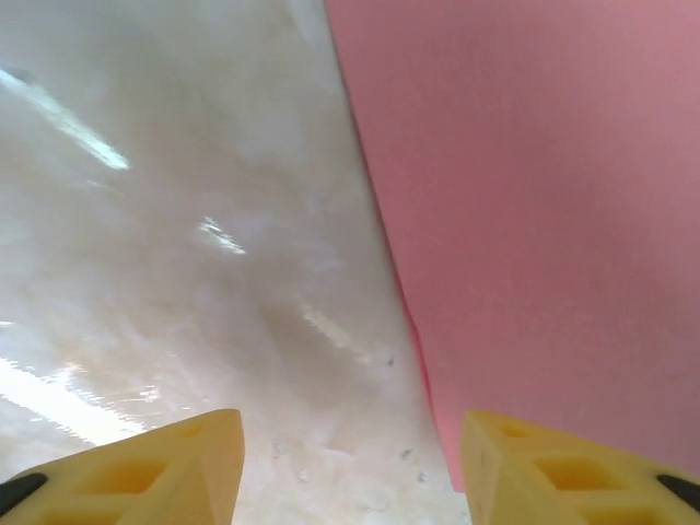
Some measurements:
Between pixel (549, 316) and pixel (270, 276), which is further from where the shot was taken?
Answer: pixel (549, 316)
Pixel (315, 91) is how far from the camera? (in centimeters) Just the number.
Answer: 13.9
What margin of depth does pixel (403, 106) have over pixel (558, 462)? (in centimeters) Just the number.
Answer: 8.2
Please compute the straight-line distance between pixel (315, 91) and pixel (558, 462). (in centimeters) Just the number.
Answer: 12.1
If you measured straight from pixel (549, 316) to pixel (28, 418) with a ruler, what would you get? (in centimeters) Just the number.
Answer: 18.2
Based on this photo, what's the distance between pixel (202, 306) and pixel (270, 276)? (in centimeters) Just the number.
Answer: 2.4
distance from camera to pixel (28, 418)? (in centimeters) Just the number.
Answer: 12.2
